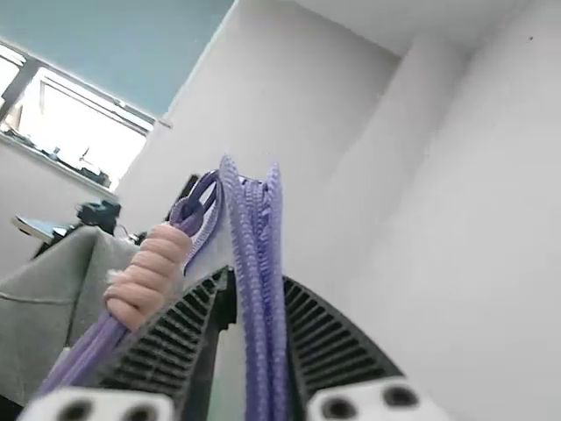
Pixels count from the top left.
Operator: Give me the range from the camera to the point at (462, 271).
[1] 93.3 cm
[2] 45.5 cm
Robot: 1
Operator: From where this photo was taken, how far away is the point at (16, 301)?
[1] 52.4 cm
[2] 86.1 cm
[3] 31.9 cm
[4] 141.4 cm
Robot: 1
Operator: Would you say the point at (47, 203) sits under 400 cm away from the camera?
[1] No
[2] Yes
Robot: 2
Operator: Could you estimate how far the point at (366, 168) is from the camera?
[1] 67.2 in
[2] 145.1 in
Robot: 1
